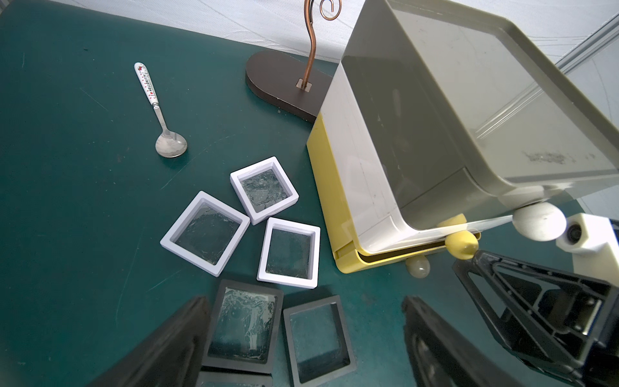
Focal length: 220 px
Splitting the image down the middle, would the left piece hold less or more of the white box at 203,200 than the right piece?
[1] more
[2] less
Answer: 1
After a quarter turn to the right, which edge would the white box at 203,200 be closer to, the bottom or top?
[1] bottom
[2] top
Answer: 2
